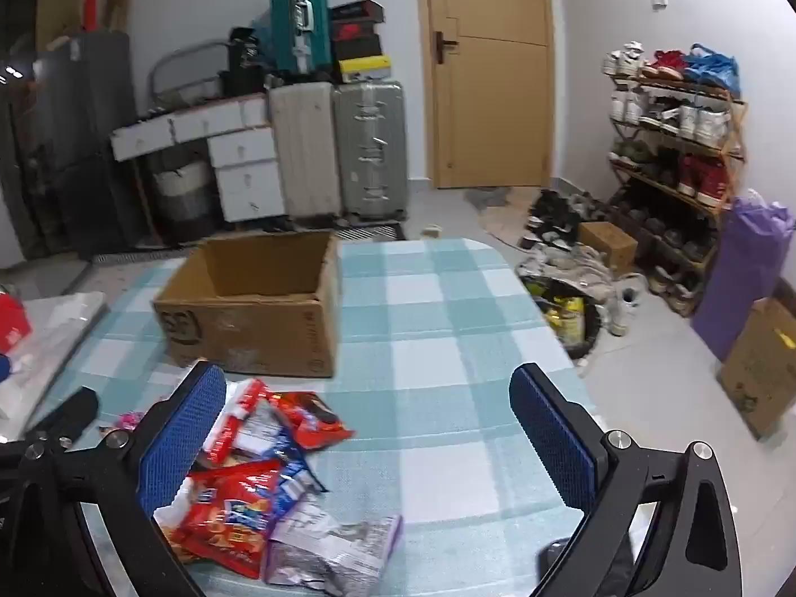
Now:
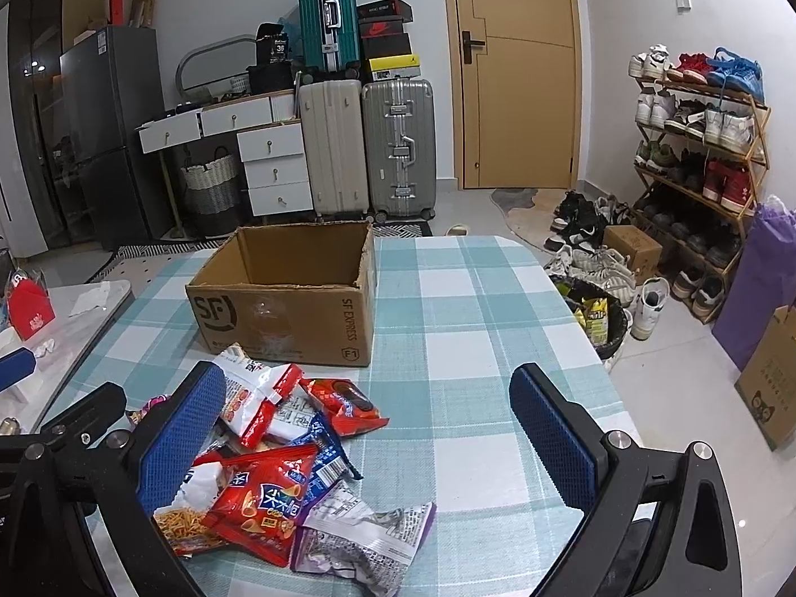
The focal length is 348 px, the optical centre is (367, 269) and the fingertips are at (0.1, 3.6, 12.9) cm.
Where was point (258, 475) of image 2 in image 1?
[224, 491]
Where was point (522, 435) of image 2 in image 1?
[493, 442]
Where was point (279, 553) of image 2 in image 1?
[250, 566]
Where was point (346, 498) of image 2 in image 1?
[312, 512]
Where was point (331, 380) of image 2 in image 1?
[295, 393]
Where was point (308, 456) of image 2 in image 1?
[273, 471]
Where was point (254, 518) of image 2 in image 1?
[221, 534]
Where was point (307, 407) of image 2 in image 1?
[273, 421]
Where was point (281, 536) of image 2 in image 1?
[250, 550]
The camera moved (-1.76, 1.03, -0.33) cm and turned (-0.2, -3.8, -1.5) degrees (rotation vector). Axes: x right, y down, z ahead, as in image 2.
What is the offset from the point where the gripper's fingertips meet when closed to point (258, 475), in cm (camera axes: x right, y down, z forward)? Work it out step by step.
Same point in image 1: (224, 491)
Lens distortion: too large to triangulate
Estimated depth: about 22.3 cm
Right of the camera: about -8.3 cm
Down from the camera: about 15.8 cm
Offset = (right, down, depth) - fingertips = (-8.3, 15.8, 22.3) - (0.1, 3.6, 12.9) = (-8.4, 12.2, 9.4) cm
Between the fingers? no
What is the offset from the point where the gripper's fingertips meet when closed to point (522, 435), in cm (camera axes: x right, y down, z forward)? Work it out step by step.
Same point in image 1: (493, 442)
Lens distortion: large, but it mostly cancels out here
With the camera's turn undone = (493, 442) rotated by (0.2, 3.8, 1.5) degrees = (515, 449)
Shift in y = 449 - 435 = 14 px
Pixels from centre = 449 - 269 = 180 px
Depth = (focal length * move down - pixels from centre * move ahead) / shift = (348 * 1.03 - 180 * (-0.33)) / 14 = (358.44 - (-59.4)) / 14 = 417.84 / 14 = 29.8 cm
Right of the camera: about 15.8 cm
Down from the camera: about 16.9 cm
Offset = (right, down, depth) - fingertips = (15.8, 16.9, 29.8) - (0.1, 3.6, 12.9) = (15.7, 13.3, 16.9) cm
Between the fingers? no
